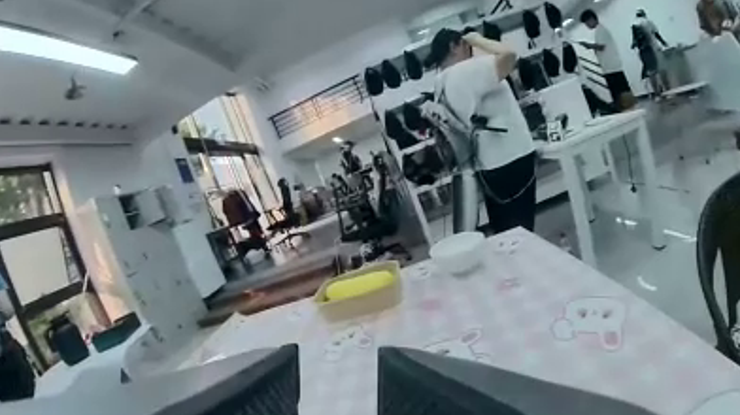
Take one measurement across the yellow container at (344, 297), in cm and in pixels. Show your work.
Actual size ≈ 15.4 cm
Opposite edges: (317, 306), (400, 279)
Apparent size = √((400 − 317)² + (306 − 279)²) = 87 px
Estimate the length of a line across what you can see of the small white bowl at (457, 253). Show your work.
Actual size ≈ 8.8 cm
Opposite edges: (431, 253), (482, 253)
Apparent size = 482 − 431 = 51 px
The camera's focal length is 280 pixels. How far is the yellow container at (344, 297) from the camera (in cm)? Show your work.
Distance = focal length × actual size ÷ apparent size = 280 × 15.4 ÷ 87 = 49.6 cm
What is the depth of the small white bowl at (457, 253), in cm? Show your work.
Distance = focal length × actual size ÷ apparent size = 280 × 8.8 ÷ 51 = 48.3 cm
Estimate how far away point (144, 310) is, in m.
2.649
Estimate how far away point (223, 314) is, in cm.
324.5
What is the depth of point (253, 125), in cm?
513.0
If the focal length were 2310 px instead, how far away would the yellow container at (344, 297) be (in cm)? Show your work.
Distance = focal length × actual size ÷ apparent size = 2310 × 15.4 ÷ 87 = 408.9 cm
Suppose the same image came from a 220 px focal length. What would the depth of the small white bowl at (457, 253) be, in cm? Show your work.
Distance = focal length × actual size ÷ apparent size = 220 × 8.8 ÷ 51 = 38.0 cm
